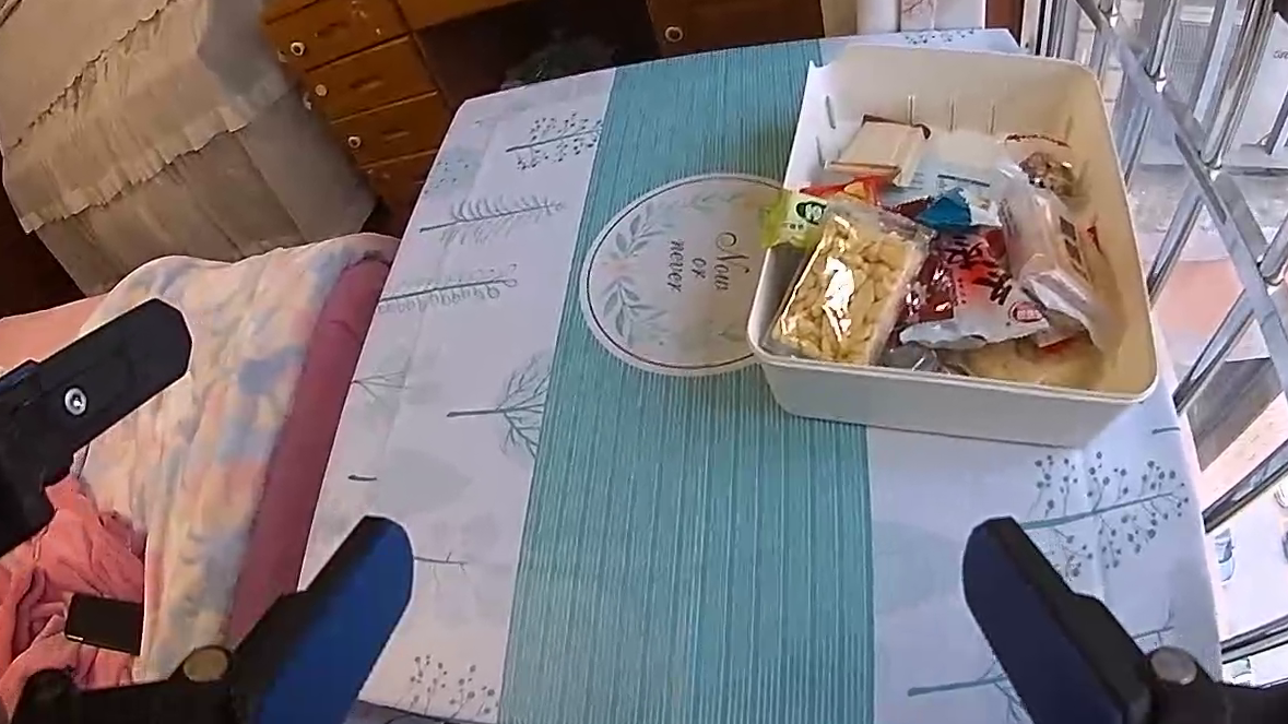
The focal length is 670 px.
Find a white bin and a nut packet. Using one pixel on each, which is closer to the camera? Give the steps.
White bin: at (931, 86), depth ~ 53.9 cm
Nut packet: at (846, 298), depth ~ 38.0 cm
Compare the depths: 38.0 < 53.9
Closer to the camera: nut packet
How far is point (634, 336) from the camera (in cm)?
51.8
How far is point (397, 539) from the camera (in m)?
0.113
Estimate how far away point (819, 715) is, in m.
0.338
